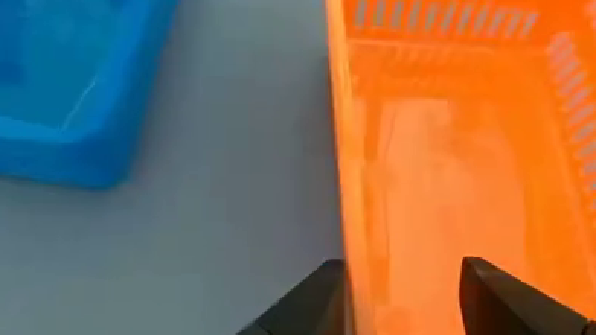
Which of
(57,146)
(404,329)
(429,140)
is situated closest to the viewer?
(57,146)

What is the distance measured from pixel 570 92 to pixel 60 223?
196 millimetres

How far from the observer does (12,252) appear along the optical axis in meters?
0.17

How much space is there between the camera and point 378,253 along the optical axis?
173mm

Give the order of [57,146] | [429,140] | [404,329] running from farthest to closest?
[429,140] → [404,329] → [57,146]

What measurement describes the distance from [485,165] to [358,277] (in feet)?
0.37

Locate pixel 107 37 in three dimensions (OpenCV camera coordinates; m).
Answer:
(-0.074, -0.051, 0.207)

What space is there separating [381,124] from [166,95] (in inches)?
3.32

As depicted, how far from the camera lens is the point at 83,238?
0.563 feet

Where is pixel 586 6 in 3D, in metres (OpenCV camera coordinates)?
(0.112, -0.063, 0.182)

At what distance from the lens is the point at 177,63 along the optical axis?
20.8 centimetres

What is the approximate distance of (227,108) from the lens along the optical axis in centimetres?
20.1

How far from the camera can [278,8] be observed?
0.23 metres

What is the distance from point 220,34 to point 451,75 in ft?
0.33

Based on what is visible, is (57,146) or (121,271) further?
(121,271)

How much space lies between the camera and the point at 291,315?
7.5cm

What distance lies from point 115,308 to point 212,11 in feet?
0.42

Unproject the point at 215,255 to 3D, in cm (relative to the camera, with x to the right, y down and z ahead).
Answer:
(-2.8, 3.0, 17.3)

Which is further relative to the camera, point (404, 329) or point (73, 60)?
point (73, 60)

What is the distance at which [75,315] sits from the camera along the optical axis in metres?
0.16

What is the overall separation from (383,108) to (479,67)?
52mm

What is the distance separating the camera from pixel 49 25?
0.684 ft
